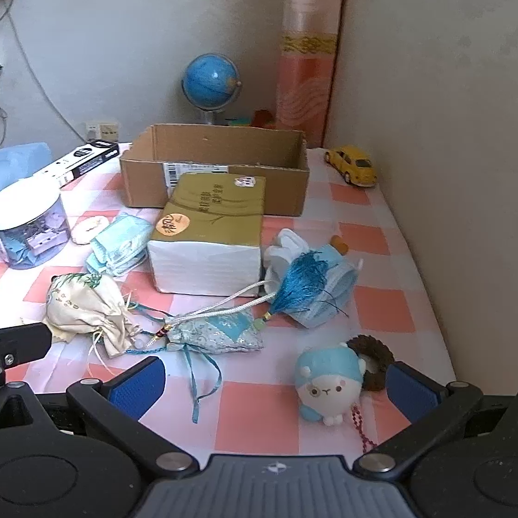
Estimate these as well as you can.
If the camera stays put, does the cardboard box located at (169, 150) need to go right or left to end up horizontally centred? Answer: Right.
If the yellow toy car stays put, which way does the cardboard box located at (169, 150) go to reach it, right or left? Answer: Right.
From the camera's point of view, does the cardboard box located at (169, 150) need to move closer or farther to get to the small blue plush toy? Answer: Closer.
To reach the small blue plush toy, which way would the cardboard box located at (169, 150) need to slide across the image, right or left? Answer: Right.
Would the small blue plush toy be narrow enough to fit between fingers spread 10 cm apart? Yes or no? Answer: Yes.
